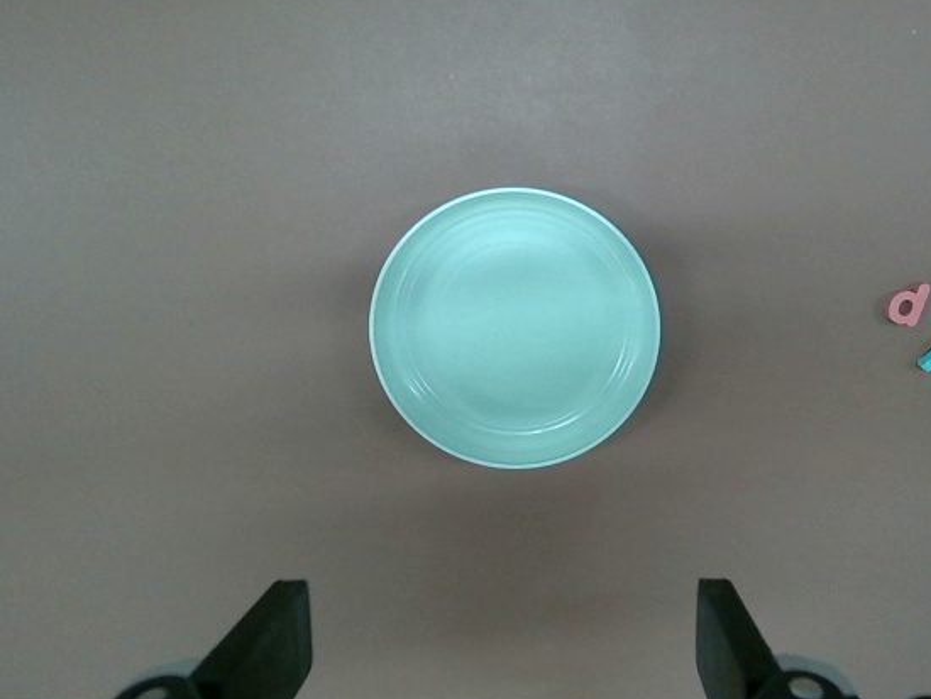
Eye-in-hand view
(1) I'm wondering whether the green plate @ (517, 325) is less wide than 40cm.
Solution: yep
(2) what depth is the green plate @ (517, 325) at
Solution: Looks like 465mm.
